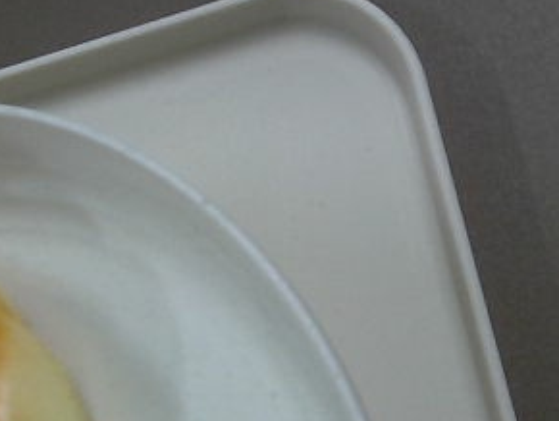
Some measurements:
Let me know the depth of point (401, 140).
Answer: By my estimate, point (401, 140) is 226 mm from the camera.
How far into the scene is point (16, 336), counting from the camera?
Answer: Point (16, 336) appears at a camera distance of 210 mm.
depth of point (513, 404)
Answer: The photo places point (513, 404) at a depth of 214 mm.
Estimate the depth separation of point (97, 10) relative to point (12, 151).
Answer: The depth of point (97, 10) minus the depth of point (12, 151) comes out to 44 mm.
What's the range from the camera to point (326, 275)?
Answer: The z-distance from the camera to point (326, 275) is 228 mm.
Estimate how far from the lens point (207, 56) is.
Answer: Point (207, 56) has a depth from the camera of 243 mm.
